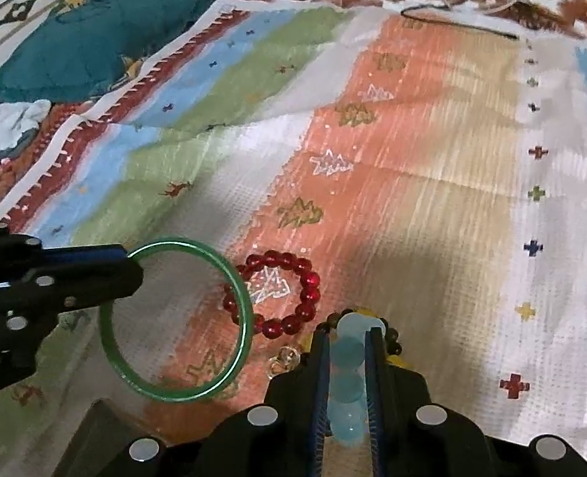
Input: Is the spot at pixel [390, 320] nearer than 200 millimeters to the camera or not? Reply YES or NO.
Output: NO
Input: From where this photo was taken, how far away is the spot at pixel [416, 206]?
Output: Depth: 305 millimeters.
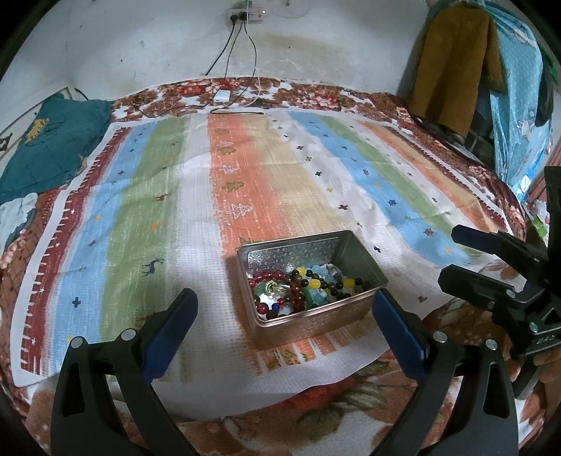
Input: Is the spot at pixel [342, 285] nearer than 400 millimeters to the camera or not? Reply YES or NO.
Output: YES
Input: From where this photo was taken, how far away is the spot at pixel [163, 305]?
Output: Depth: 211 millimeters.
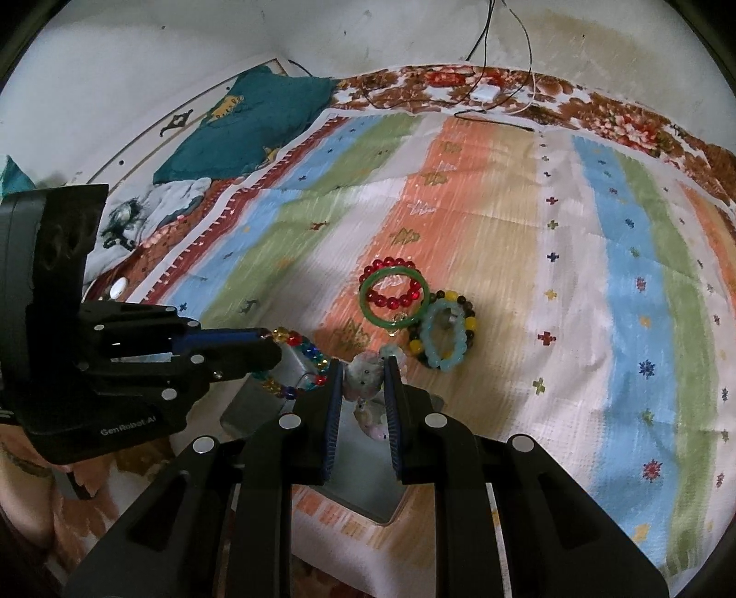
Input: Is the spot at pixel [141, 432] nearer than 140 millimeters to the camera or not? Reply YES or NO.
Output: YES
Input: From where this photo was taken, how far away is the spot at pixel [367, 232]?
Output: Depth: 378 millimeters.
